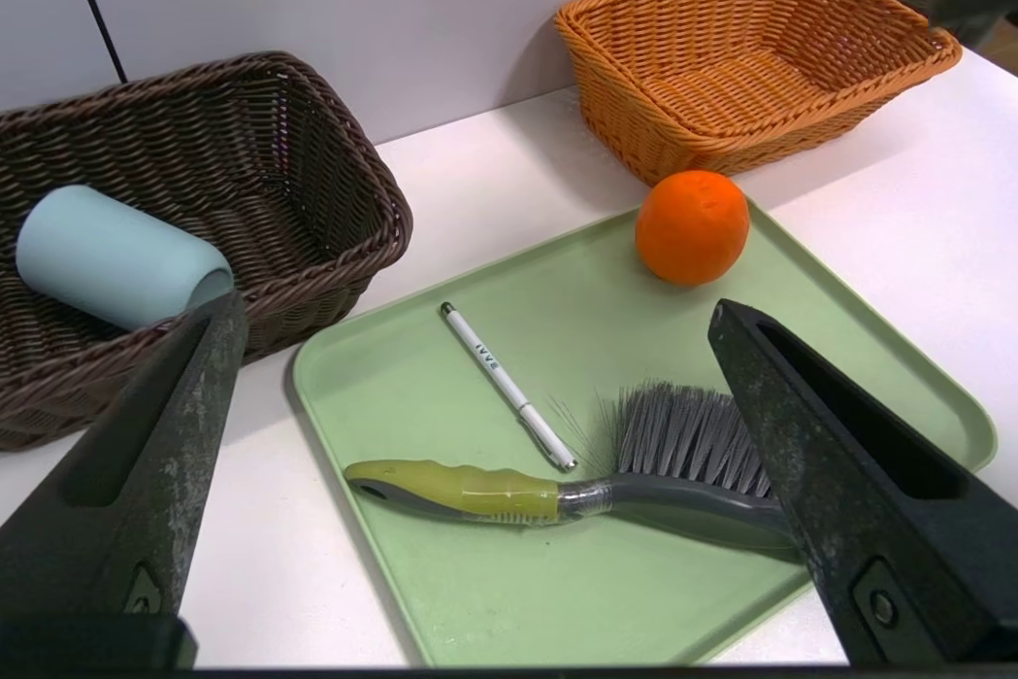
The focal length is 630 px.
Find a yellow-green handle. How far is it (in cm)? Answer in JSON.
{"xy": [472, 492], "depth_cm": 33.1}
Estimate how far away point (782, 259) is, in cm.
47.3
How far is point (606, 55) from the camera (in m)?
0.469
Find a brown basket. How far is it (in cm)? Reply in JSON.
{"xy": [735, 68], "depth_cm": 60.2}
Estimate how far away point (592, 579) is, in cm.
33.4
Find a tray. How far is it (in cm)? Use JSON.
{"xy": [601, 590], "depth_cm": 33.2}
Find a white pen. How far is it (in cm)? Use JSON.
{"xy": [558, 454], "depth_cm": 36.7}
